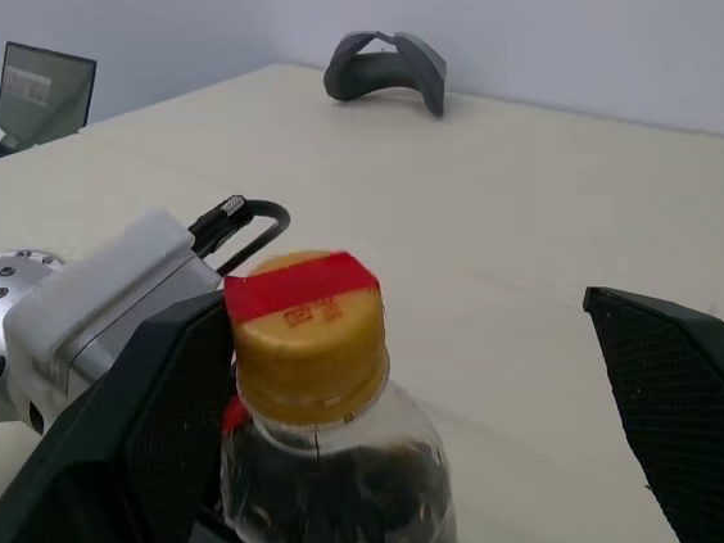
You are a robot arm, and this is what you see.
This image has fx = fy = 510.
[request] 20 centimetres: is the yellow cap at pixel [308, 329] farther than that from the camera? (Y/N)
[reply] N
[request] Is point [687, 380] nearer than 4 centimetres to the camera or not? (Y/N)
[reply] N
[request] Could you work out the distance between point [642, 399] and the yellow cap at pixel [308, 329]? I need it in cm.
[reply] 5.7
